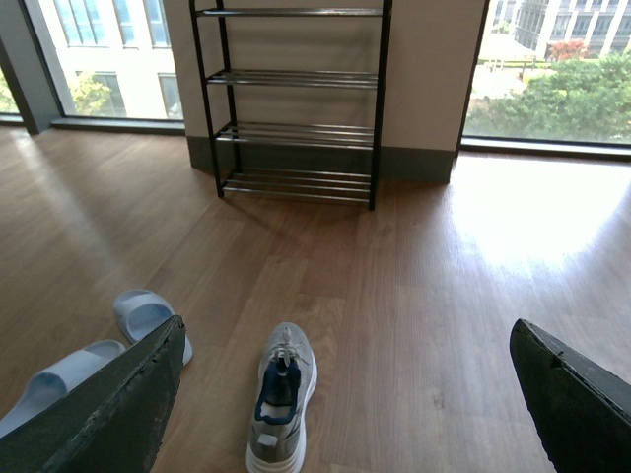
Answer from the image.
Q1. In the actual world, the point at (451, 255) is how far from the rack at (375, 144)?
A: 29.0 cm B: 41.7 cm
A1. B

Q2. Depth difference? the point at (583, 80) vs. the point at (470, 381).
A: 48.1 cm B: 83.1 cm C: 27.9 cm
A2. B

Q3. what's the real distance the point at (470, 381) to the point at (81, 160)
A: 161.6 cm B: 80.8 cm
A3. A

Q4. What's the distance to the point at (451, 255) from the camera position?
A: 100.4 cm B: 66.0 cm
A4. A

Q5. Looking at this photo, what's the depth of the rack at (375, 144)?
A: 62.1 cm B: 229.7 cm C: 119.4 cm
A5. C

Q6. I want the one farther from the camera, the point at (482, 192) or the point at (179, 236).
A: the point at (179, 236) B: the point at (482, 192)
A6. B

Q7. What's the depth to the point at (81, 160)?
A: 157.5 cm B: 104.2 cm
A7. A

Q8. What's the depth to the point at (126, 342)?
A: 39.4 cm B: 76.1 cm C: 20.5 cm D: 146.7 cm
A8. B

